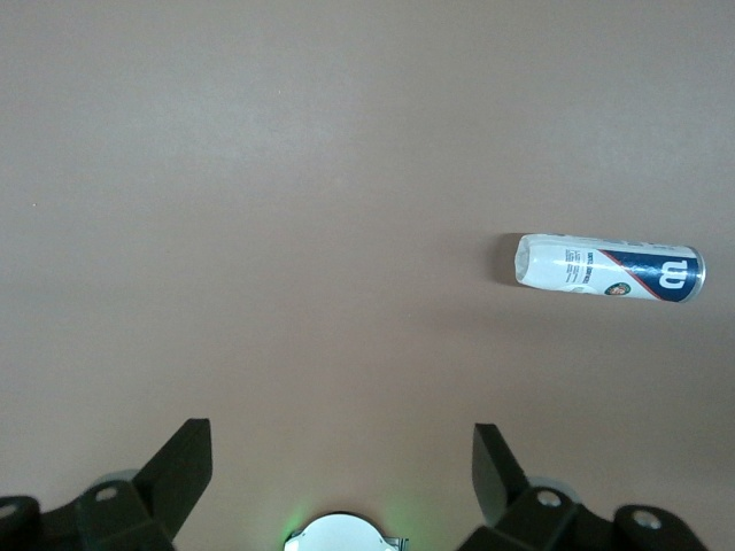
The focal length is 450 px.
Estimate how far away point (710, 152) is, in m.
0.58
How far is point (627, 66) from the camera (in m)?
0.56
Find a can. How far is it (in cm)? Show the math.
Pixel: (552, 261)
Edge pixels: (515, 258), (704, 276)
Size in pixels = sqrt((704 - 515)^2 + (276 - 258)^2) = 190 px
Real size ≈ 22.5 cm
Depth = focal length * real size / size in pixels = 450 * 22.5 / 190 = 53.3 cm
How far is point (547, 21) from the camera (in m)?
0.55
